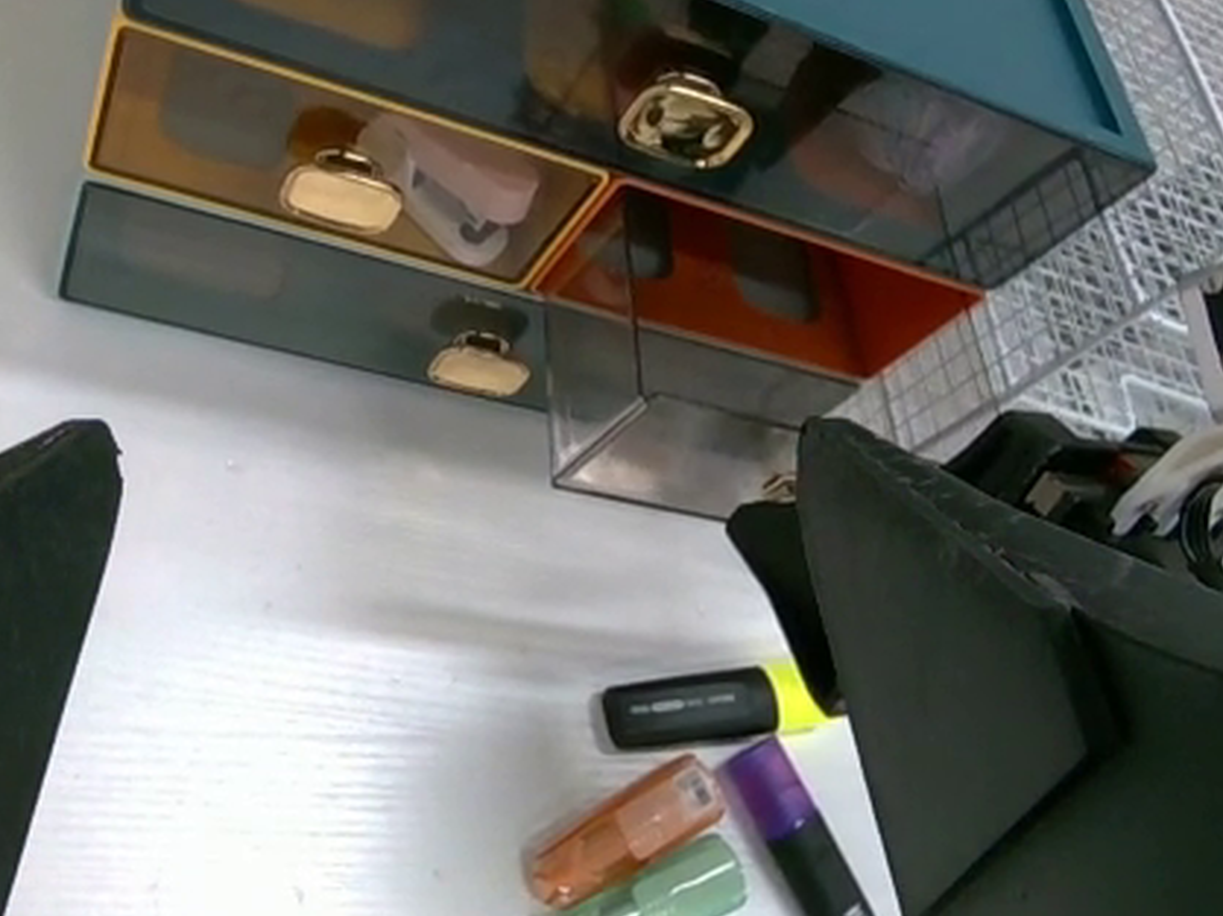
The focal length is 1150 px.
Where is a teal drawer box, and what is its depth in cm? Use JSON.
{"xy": [150, 258], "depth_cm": 41.8}
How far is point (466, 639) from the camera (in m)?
0.440
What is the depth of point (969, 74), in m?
0.359
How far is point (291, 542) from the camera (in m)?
0.432
